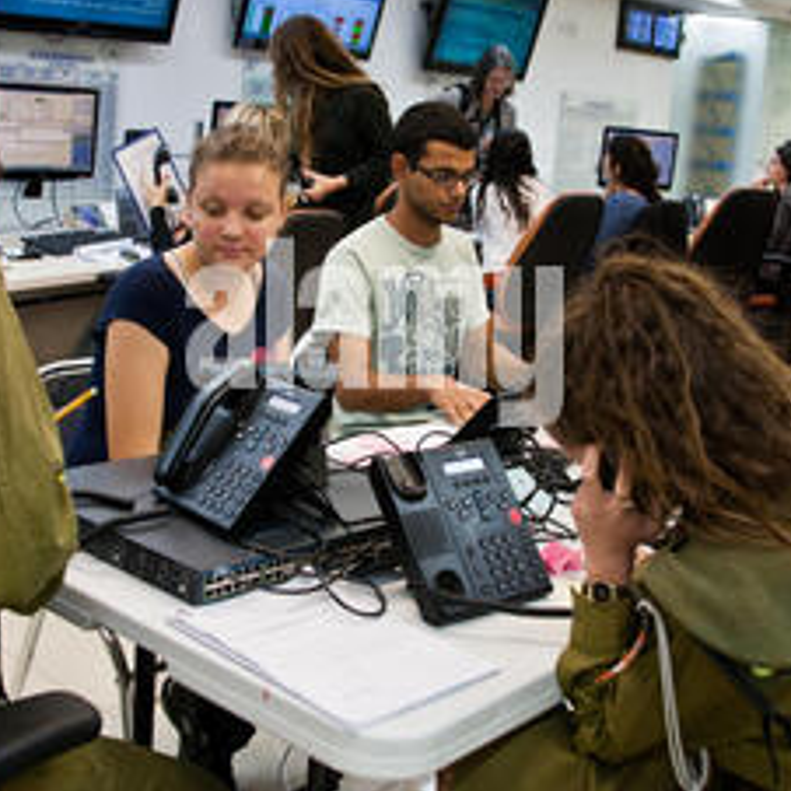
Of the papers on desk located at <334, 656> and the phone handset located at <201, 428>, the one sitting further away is the phone handset.
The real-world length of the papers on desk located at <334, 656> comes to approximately 1.2 feet.
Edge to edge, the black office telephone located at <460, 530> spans 0.7 feet.
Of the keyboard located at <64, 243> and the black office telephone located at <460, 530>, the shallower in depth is the black office telephone.
